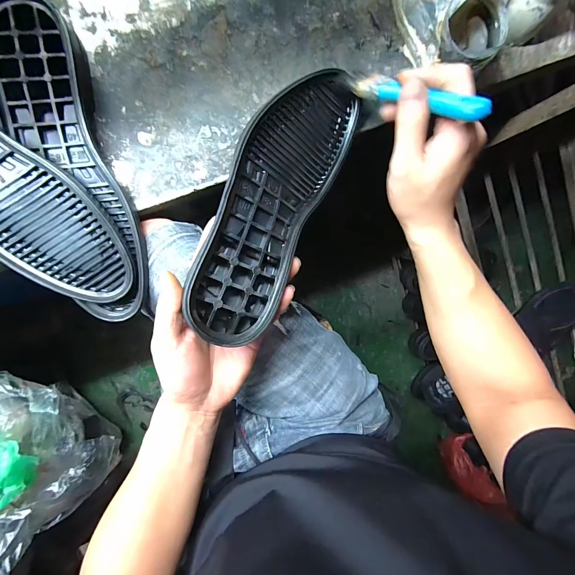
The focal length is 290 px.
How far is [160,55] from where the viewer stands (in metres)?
0.30

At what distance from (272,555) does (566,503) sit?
22.6 centimetres

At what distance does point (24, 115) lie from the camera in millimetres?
281

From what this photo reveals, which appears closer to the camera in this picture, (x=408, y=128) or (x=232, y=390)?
(x=408, y=128)

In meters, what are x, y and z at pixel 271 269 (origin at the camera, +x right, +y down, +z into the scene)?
(-0.016, -0.018, 0.281)

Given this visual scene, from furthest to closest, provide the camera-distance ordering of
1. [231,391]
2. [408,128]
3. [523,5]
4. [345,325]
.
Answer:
[345,325], [523,5], [231,391], [408,128]

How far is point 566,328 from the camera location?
2.240 feet

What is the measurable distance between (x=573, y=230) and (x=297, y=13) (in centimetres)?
76.9

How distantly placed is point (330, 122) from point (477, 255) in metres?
0.50

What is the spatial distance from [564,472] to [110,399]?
4.068 ft

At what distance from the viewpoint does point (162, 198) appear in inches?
12.57

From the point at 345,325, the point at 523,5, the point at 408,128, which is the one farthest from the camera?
the point at 345,325

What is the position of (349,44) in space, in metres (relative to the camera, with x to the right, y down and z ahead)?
(0.071, -0.277, 0.326)

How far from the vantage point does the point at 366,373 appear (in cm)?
43.2

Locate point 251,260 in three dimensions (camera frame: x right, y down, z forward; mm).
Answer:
(-34, -26, 270)

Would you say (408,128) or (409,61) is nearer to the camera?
(408,128)

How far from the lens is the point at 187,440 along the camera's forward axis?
27.7 cm

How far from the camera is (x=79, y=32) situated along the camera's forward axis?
0.29m

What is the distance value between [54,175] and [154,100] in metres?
0.13

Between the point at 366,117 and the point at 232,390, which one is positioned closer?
the point at 232,390

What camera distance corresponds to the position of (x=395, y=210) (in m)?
0.29

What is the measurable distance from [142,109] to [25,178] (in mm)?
134

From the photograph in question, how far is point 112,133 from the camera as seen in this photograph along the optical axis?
0.30m
